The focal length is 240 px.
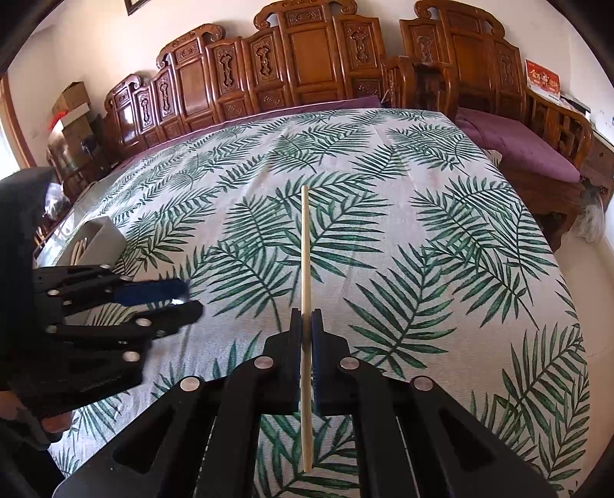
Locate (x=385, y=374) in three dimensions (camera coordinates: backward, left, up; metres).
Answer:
(-0.128, -0.049, -0.071)

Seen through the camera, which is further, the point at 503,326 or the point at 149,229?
the point at 149,229

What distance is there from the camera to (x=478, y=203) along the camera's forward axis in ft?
0.673

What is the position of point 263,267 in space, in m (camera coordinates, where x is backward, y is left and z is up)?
(-0.202, 0.037, -0.008)

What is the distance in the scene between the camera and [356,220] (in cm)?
22.0

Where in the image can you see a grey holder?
(98, 239)

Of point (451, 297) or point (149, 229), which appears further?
point (149, 229)

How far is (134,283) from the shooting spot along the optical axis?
139mm

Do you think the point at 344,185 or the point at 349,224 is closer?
the point at 349,224

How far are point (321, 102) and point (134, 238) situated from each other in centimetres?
105.9

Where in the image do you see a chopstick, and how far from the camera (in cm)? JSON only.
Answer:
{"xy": [305, 268], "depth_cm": 14.8}

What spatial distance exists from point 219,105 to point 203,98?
0.414 ft

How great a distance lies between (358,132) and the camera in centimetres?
36.6

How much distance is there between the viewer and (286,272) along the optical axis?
0.195 m

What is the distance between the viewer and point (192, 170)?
395 millimetres

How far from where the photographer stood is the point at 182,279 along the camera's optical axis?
0.697 feet

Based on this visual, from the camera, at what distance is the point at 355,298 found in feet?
0.549

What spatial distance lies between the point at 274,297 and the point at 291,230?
7.5 cm

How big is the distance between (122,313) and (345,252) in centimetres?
24.5
